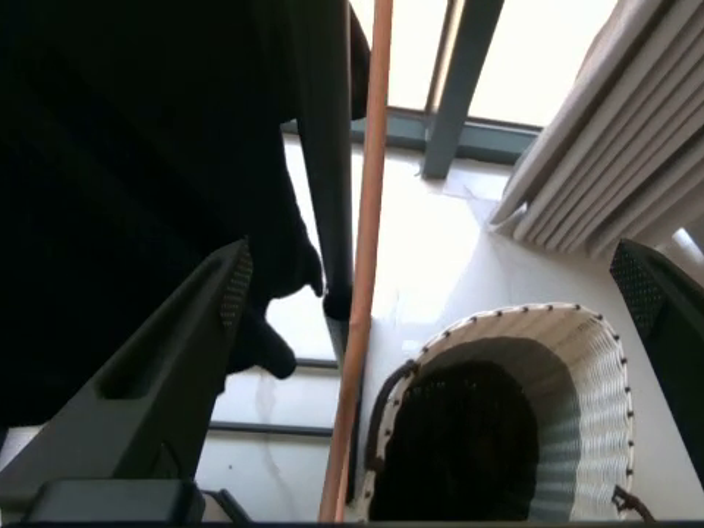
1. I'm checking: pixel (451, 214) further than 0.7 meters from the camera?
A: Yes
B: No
A: Yes
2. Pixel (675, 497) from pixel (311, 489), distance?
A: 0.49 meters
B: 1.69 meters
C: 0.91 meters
C: 0.91 meters
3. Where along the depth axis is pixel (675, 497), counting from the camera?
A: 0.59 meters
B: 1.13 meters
B: 1.13 meters
